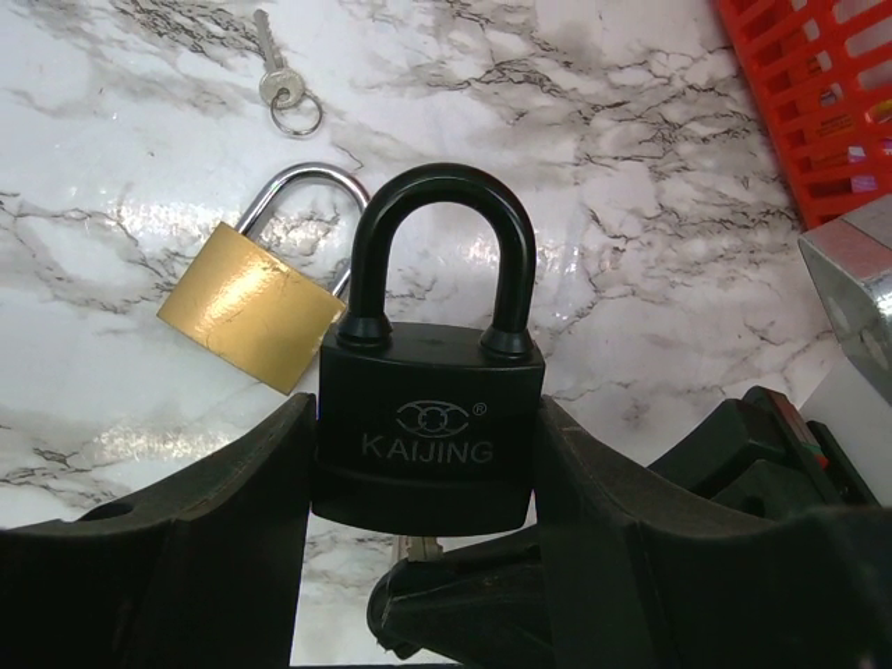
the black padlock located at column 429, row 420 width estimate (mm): 51
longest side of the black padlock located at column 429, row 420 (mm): 87
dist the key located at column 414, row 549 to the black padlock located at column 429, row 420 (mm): 70
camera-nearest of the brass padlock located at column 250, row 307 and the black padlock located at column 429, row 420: black padlock
